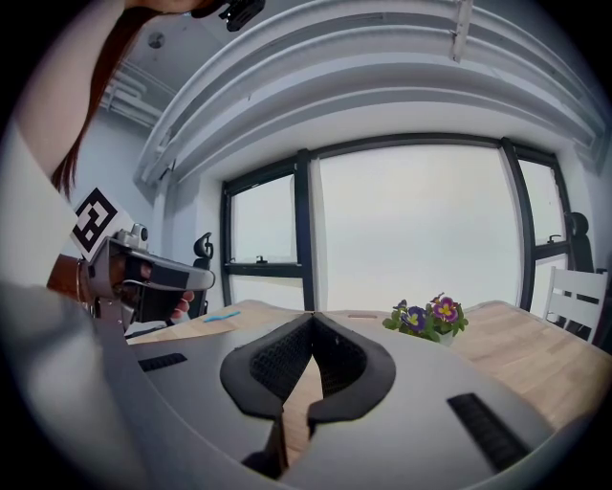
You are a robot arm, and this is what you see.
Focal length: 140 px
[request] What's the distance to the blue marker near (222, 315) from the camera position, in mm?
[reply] 579 mm
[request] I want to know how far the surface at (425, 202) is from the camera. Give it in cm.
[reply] 76.9 cm
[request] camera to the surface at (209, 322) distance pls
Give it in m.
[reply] 0.502 m
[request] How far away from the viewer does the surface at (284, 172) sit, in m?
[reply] 1.061 m
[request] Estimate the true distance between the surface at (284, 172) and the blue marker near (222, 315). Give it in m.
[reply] 1.046 m
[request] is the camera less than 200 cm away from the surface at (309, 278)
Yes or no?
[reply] Yes
